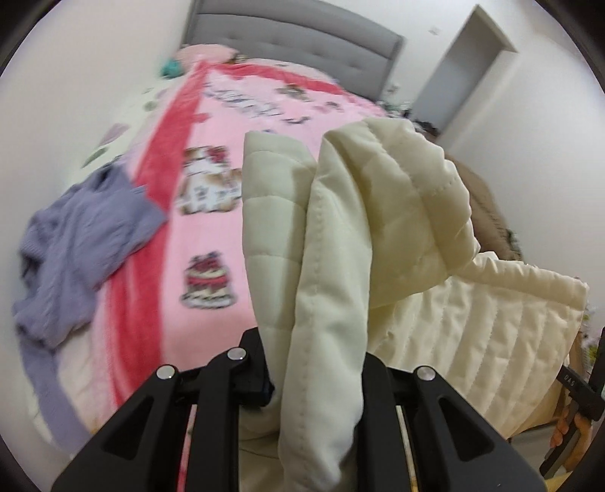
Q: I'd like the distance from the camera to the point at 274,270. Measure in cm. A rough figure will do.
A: 9 centimetres
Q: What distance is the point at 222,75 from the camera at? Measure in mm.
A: 926 millimetres
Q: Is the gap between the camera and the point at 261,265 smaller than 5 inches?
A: Yep
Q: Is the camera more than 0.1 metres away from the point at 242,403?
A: Nope
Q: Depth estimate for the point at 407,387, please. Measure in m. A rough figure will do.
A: 0.07 metres
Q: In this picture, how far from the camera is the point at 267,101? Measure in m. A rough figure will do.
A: 0.87 metres
